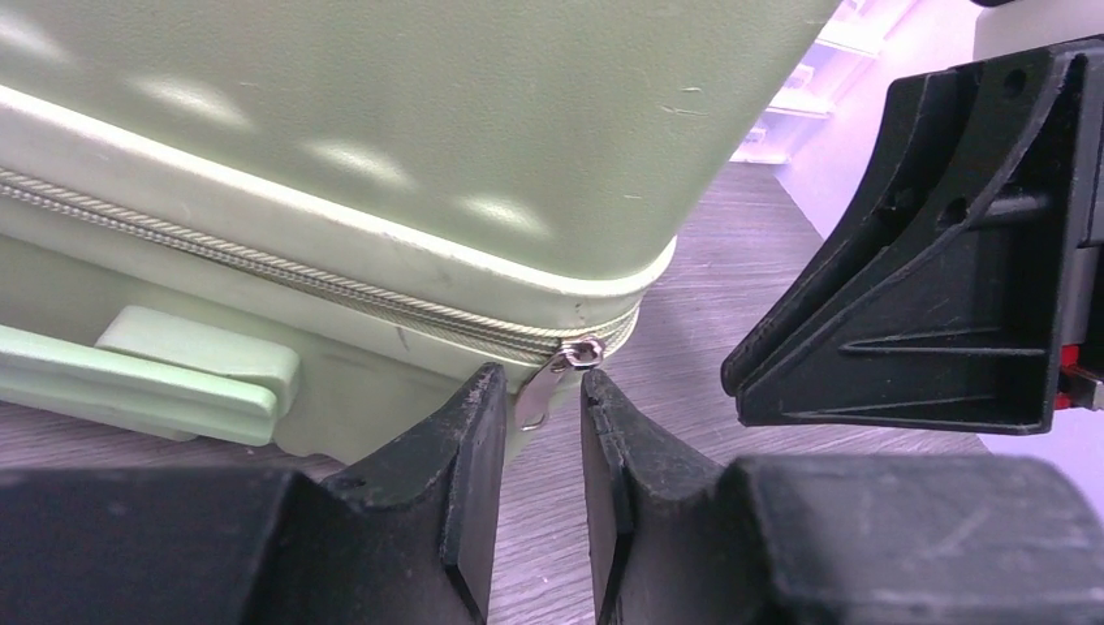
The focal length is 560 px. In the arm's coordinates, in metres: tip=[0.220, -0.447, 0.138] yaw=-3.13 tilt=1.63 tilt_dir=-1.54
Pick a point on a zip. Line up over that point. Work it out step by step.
Zip: at (522, 344)
Where the gripper would land: (542, 383)
Error right in the image ≈ -0.009 m
Error up in the image ≈ 0.002 m
Image right, in the arm's axes = (cos(yaw), sin(yaw)) = (cos(-3.13), sin(-3.13)) = (-1.000, -0.012)
Image up, in the arm's axes = (-sin(yaw), cos(yaw)) = (0.012, -1.000)
Move = error right * image right + error up * image up = -0.009 * (-1.000, -0.012) + 0.002 * (0.012, -1.000) = (0.009, -0.002) m
New position = tip + move = (0.220, -0.447) + (0.009, -0.002) = (0.229, -0.449) m
Distance to move = sqrt(0.009^2 + (-0.002)^2) = 0.009 m
Already lined up (within 0.02 m)? 0.009 < 0.02, so yes
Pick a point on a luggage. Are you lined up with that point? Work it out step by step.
Luggage: at (346, 198)
Where the gripper would land: (542, 383)
Error right in the image ≈ -0.058 m
Error up in the image ≈ 0.007 m
Image right, in the arm's axes = (cos(yaw), sin(yaw)) = (cos(-3.13), sin(-3.13)) = (-1.000, -0.012)
Image up, in the arm's axes = (-sin(yaw), cos(yaw)) = (0.012, -1.000)
Move = error right * image right + error up * image up = -0.058 * (-1.000, -0.012) + 0.007 * (0.012, -1.000) = (0.058, -0.006) m
New position = tip + move = (0.220, -0.447) + (0.058, -0.006) = (0.278, -0.453) m
Distance to move = sqrt(0.058^2 + (-0.006)^2) = 0.058 m
Lined up (within 0.02 m)? 0.058 >= 0.02, so no
